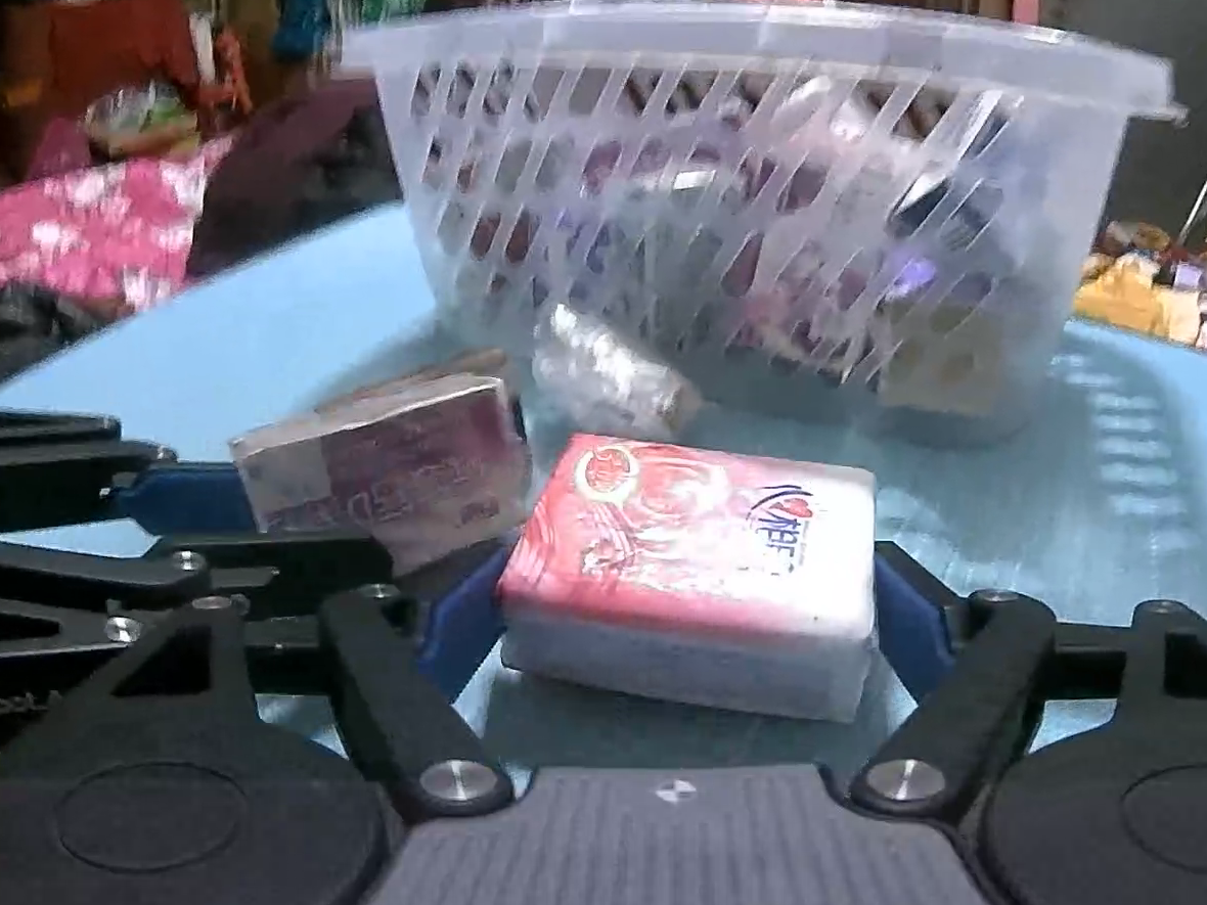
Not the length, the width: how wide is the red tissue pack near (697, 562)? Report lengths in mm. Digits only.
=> 60
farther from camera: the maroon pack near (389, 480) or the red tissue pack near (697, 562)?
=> maroon pack
